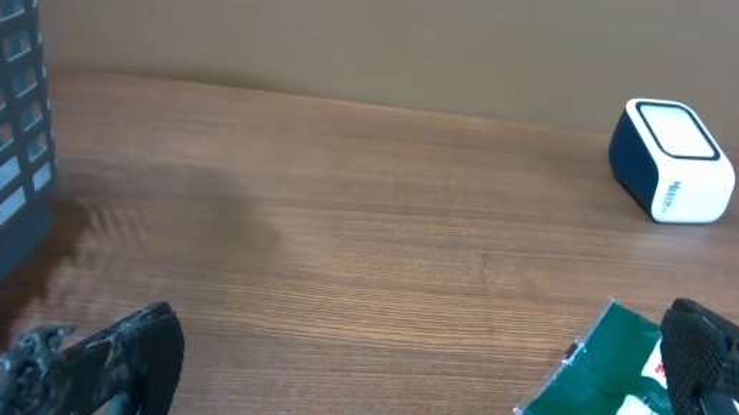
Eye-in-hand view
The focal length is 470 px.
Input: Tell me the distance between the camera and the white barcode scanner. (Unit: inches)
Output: about 17.7 inches
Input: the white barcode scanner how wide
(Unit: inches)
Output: about 5.5 inches
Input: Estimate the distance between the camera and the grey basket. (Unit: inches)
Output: about 10.7 inches
